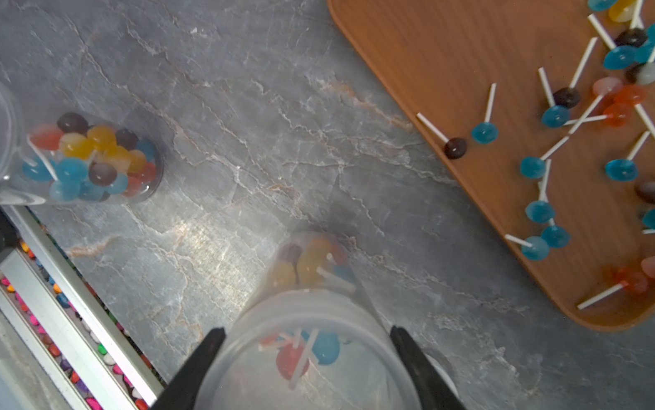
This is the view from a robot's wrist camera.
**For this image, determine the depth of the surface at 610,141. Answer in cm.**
About 21.4 cm.

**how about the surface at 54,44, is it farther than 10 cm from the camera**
Yes.

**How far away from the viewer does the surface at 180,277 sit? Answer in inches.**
About 8.3 in.

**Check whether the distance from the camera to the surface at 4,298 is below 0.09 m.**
No.

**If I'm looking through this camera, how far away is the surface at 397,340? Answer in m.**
About 0.091 m.

